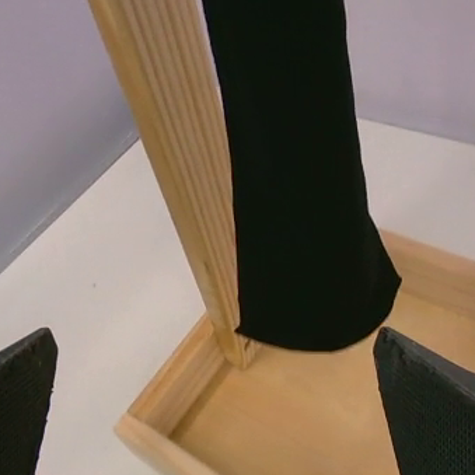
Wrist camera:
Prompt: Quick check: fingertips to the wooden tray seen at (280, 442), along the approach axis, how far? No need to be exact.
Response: Approx. 3 inches

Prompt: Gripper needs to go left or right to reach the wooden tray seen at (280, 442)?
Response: Right

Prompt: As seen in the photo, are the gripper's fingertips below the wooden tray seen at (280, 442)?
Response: No

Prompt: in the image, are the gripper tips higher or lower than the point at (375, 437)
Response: Higher

